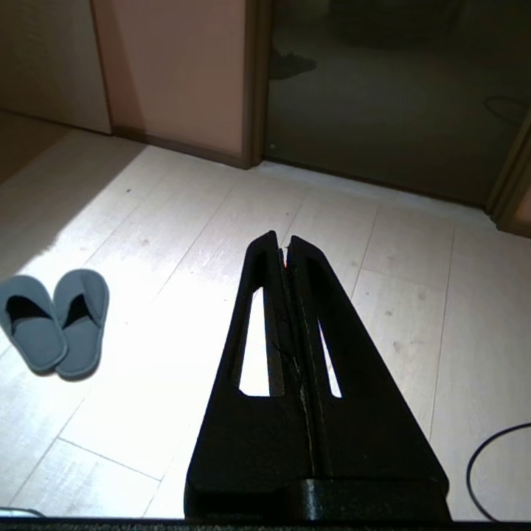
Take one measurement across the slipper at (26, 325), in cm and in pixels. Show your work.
Real size ≈ 9.8 cm
Edges: (9, 338), (52, 308)
Apparent size = √((52 - 9)² + (338 - 308)²) = 52 px
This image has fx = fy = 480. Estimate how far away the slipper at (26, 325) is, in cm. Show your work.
Distance from the camera = focal length × real size / apparent size = 480 × 9.8 / 52 = 90.5 cm
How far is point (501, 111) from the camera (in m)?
1.115
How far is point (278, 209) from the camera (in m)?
1.283
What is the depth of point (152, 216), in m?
1.239
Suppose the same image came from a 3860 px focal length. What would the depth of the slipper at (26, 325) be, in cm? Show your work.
Distance from the camera = focal length × real size / apparent size = 3860 × 9.8 / 52 = 727.5 cm
